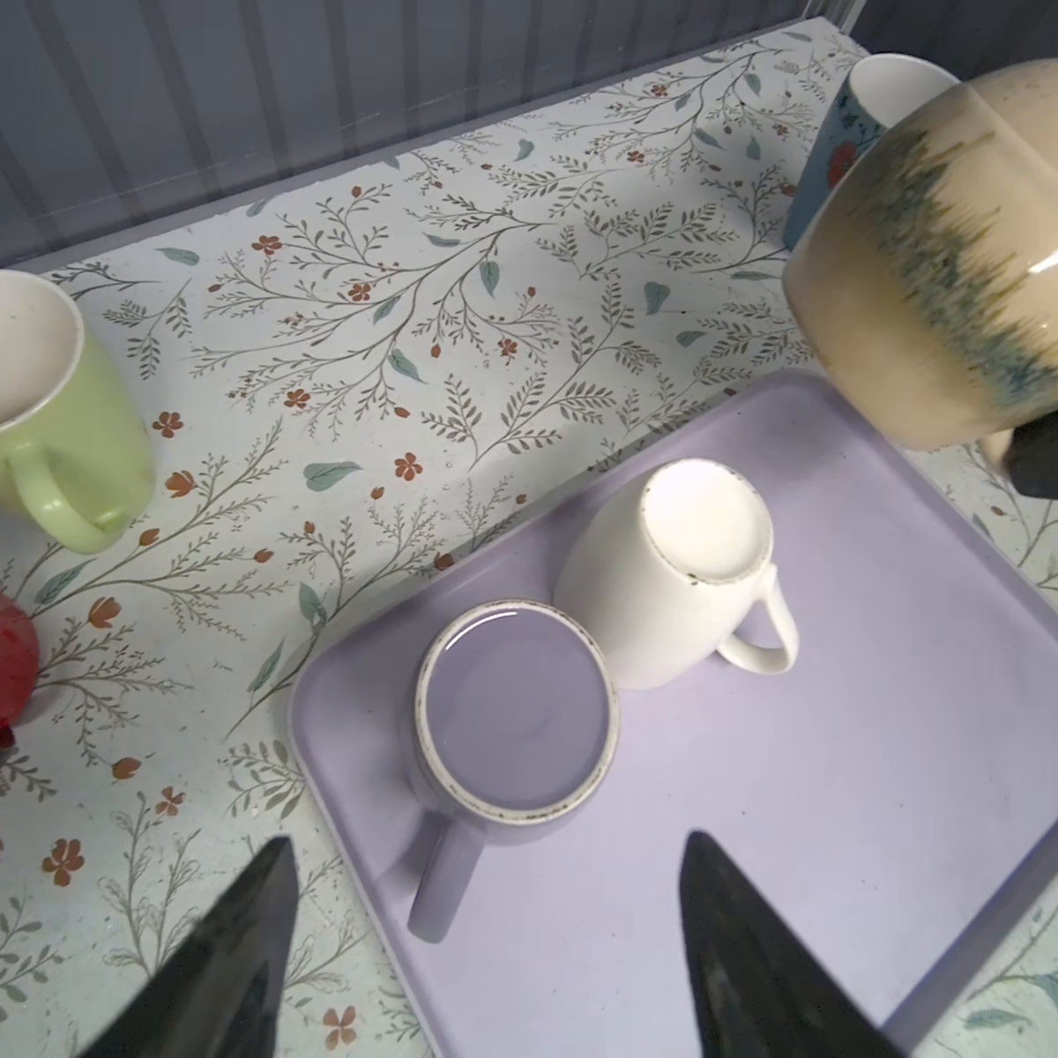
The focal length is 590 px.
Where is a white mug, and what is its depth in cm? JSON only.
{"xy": [666, 575], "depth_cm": 22.3}
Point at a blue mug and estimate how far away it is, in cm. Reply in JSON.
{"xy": [889, 85], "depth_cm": 38.3}
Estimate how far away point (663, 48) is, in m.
0.569
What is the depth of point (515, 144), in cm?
47.9
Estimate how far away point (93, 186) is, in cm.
40.7
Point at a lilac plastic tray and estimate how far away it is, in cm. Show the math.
Position in the image: (901, 780)
Opposite edges: (403, 980), (1034, 589)
Size in pixels = sqrt((1034 - 403)**2 + (980 - 589)**2) = 742 px
Real size ~ 38.5 cm
Distance from the camera = focal length * real size / size in pixels = 590 * 38.5 / 742 = 30.6 cm
